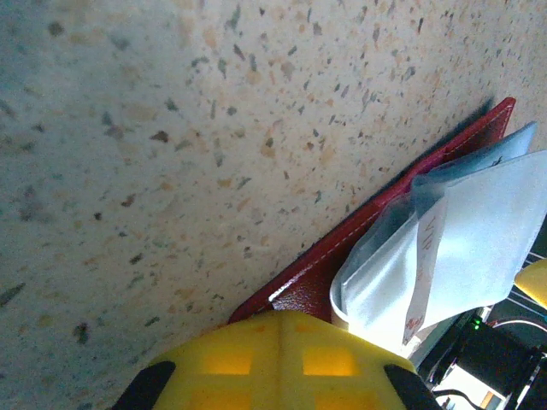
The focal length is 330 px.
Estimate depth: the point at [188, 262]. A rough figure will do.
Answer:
0.07 m
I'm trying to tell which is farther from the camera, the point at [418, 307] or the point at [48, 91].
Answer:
The point at [418, 307]
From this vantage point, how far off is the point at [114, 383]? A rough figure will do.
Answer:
0.06 m
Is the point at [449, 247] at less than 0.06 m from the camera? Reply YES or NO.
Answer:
NO
